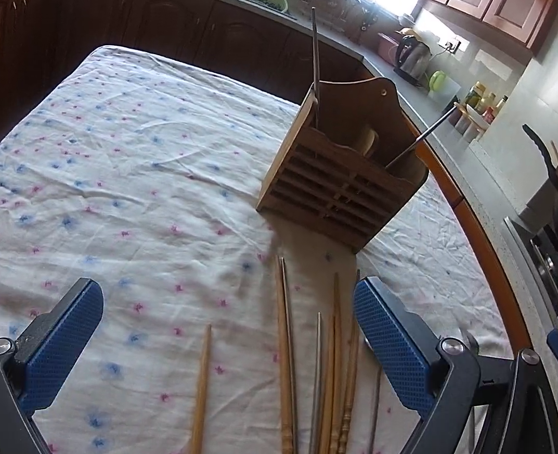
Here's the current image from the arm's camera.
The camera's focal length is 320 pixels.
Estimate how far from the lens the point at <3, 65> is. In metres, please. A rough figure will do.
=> It's about 0.74 m away.
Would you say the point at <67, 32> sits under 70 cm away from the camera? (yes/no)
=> no
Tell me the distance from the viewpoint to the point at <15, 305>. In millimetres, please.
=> Approximately 168 mm.
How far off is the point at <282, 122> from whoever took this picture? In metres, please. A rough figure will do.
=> Somewhere near 0.53 m.
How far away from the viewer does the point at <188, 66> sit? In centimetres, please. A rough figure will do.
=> 52 cm, roughly.
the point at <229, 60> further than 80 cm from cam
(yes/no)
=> yes
